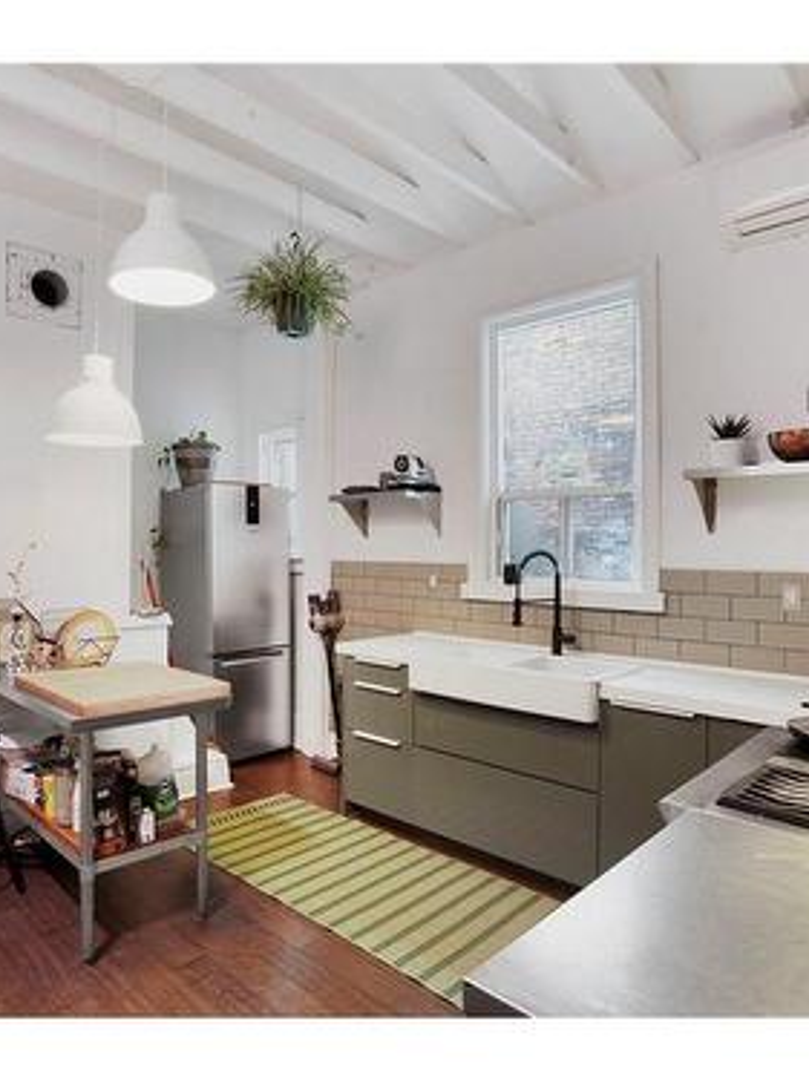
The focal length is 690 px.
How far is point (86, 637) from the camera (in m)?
2.889
